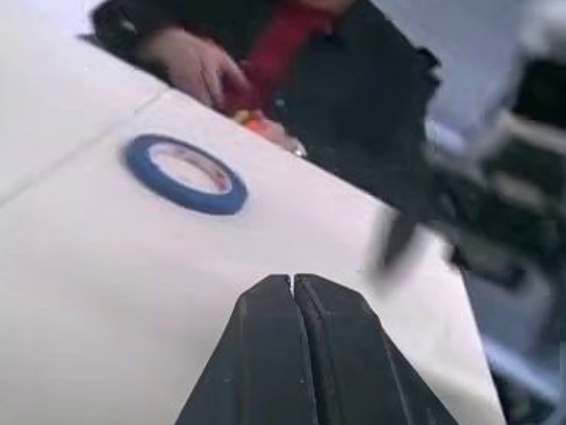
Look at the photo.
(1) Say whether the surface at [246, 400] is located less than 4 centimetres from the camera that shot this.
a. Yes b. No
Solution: b
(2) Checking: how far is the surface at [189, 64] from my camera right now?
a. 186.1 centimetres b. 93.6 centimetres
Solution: b
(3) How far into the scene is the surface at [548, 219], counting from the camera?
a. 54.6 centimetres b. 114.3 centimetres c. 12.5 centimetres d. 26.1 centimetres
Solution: d
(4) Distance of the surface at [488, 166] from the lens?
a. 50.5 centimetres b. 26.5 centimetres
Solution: b
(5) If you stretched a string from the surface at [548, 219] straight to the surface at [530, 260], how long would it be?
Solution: 1.8 centimetres
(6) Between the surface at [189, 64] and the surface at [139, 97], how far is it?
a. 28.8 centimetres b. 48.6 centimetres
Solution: a
